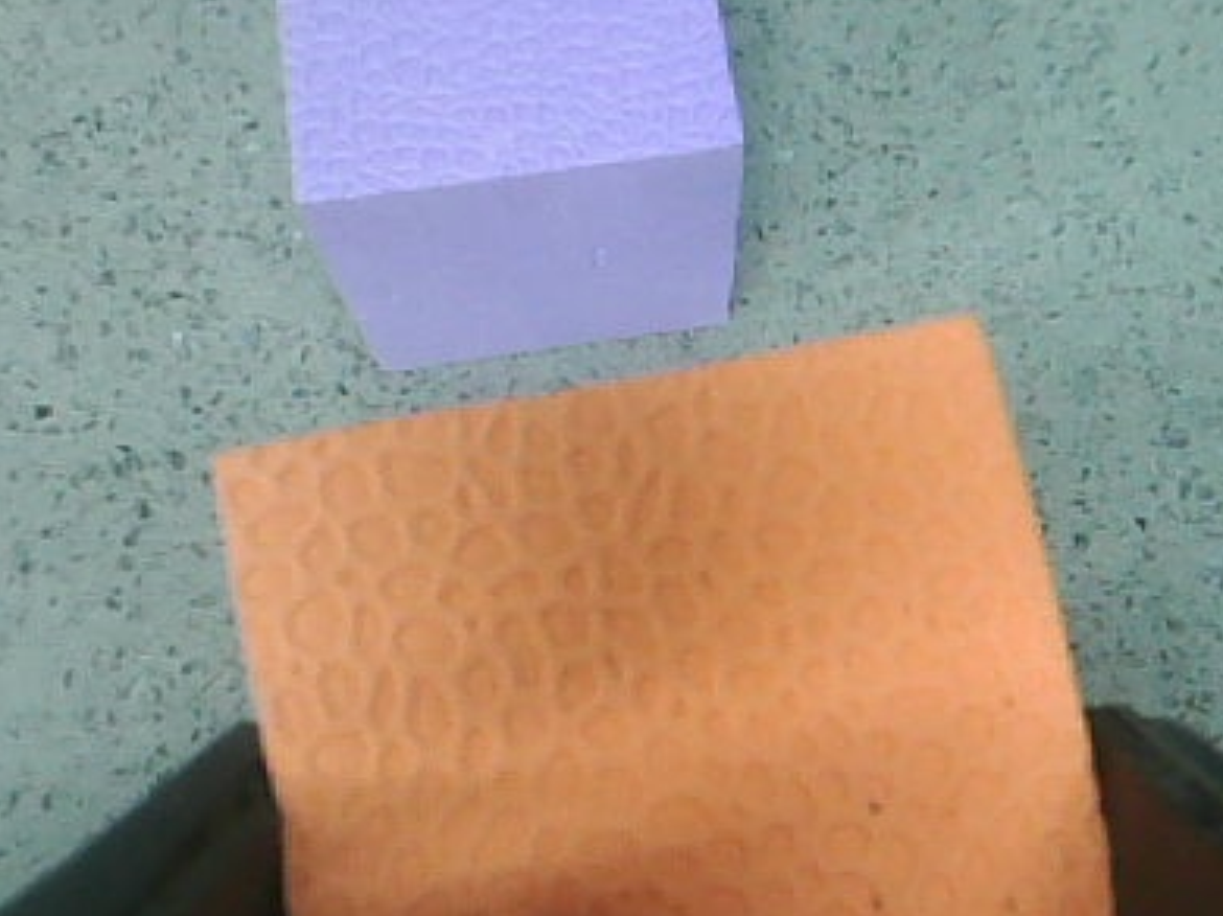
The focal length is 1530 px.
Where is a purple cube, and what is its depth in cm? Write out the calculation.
Pixel: (515, 120)
Endpoints: (289, 106), (725, 55)
Apparent span = sqrt((725 - 289)^2 + (106 - 55)^2) = 439 px
Physical span ≈ 5.9 cm
Distance from the camera = focal length * physical span / apparent span = 1530 * 5.9 / 439 = 20.6 cm
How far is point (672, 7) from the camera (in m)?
0.21
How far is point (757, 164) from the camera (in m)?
0.27
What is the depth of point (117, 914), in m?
0.09
